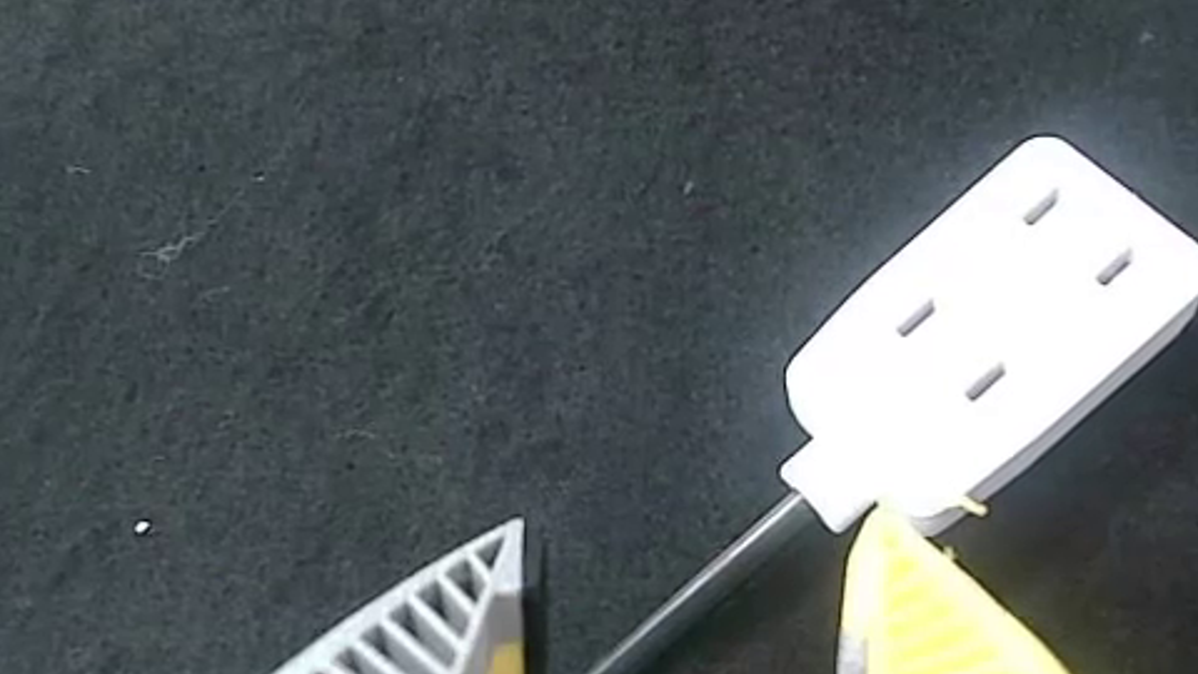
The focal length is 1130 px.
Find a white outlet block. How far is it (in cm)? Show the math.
Position in the image: (1049, 283)
Endpoints: (807, 498), (1141, 201)
Size in pixels = √((1141 - 807)² + (498 - 201)²) = 447 px
Physical size ≈ 5.6 cm
Distance = focal length × physical size / size in pixels = 1130 × 5.6 / 447 = 14.2 cm
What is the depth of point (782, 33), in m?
0.186
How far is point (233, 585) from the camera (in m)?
0.178
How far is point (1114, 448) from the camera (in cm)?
15.3
